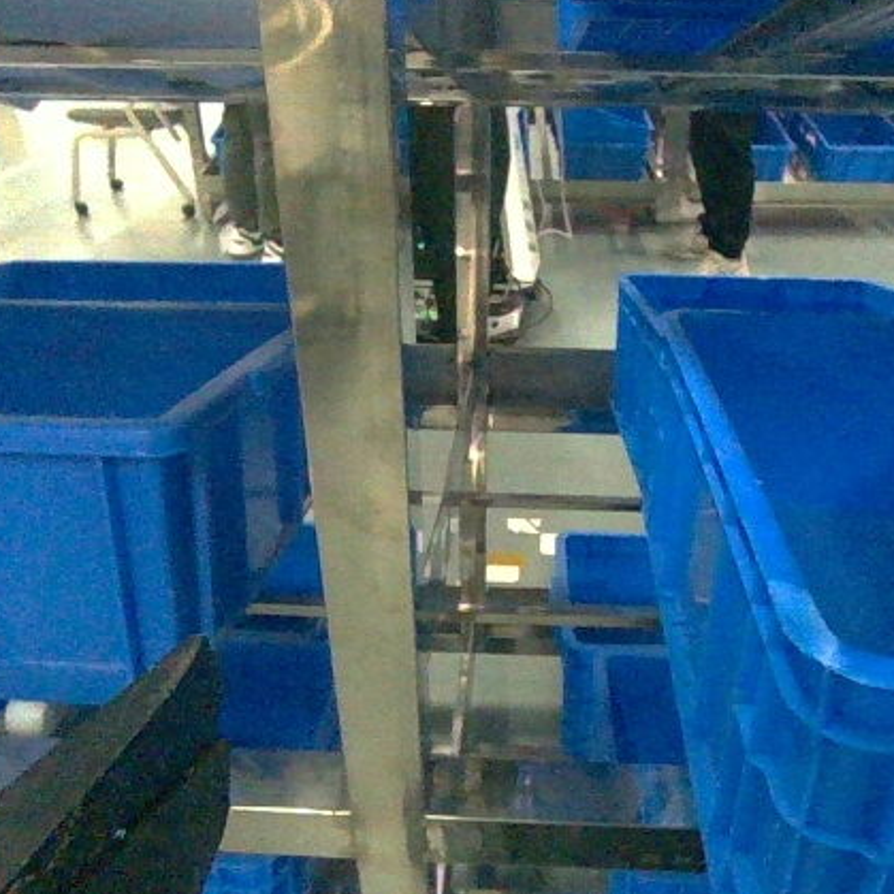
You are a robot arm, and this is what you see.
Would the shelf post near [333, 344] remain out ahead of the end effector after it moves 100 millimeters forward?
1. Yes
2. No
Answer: 1
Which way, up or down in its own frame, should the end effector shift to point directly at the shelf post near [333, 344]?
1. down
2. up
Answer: 1
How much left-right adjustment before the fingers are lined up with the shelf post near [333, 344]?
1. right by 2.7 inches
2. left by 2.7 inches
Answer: 2
